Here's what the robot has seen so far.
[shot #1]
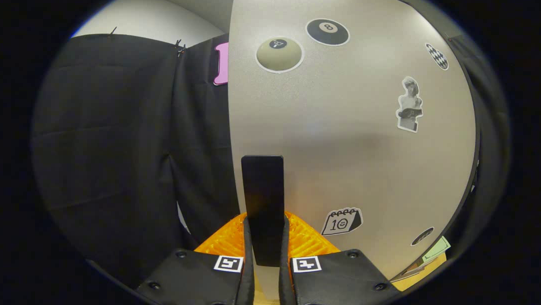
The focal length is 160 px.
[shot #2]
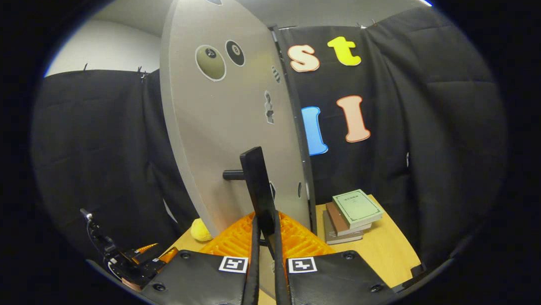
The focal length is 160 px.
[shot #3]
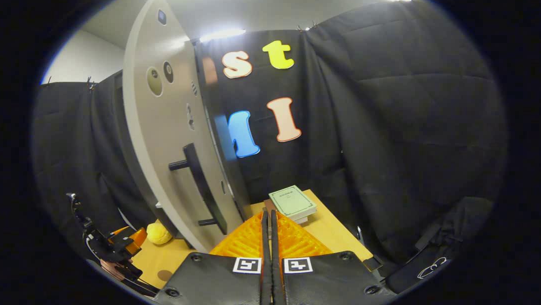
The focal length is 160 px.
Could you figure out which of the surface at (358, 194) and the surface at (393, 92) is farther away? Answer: The surface at (358, 194)
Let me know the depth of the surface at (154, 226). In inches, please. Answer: 21.6 inches
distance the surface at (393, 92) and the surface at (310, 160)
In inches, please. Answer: 27.0 inches
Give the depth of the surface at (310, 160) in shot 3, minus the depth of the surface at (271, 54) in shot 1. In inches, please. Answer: 34.5 inches
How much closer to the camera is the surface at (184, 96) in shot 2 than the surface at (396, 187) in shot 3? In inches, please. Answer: 23.4 inches
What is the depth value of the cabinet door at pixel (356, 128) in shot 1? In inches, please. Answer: 5.2 inches
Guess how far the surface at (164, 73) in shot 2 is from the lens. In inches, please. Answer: 2.9 inches
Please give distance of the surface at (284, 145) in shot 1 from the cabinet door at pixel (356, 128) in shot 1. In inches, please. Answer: 2.8 inches
